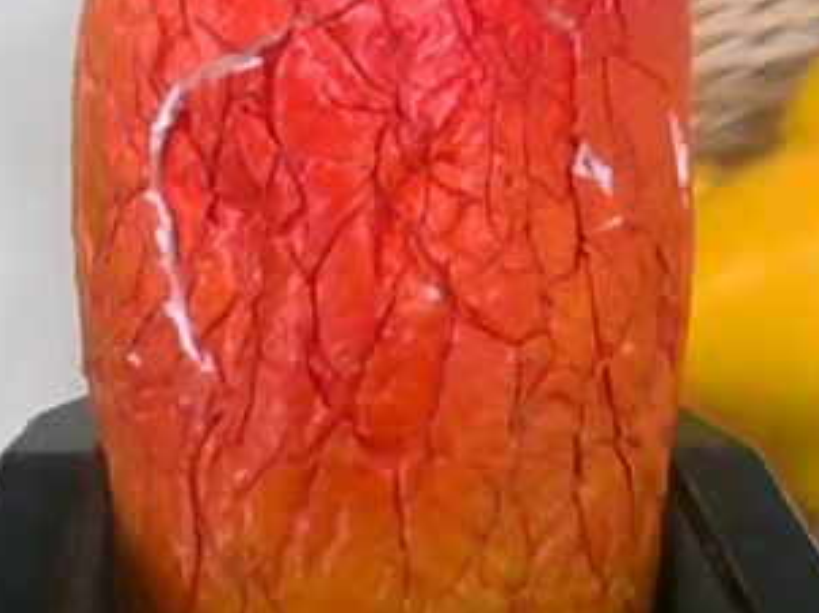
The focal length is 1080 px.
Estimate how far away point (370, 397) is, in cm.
6.1
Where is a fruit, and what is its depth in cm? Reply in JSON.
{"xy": [386, 44], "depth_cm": 6.2}
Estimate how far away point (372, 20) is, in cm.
6.3
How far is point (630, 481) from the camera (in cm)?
6.5
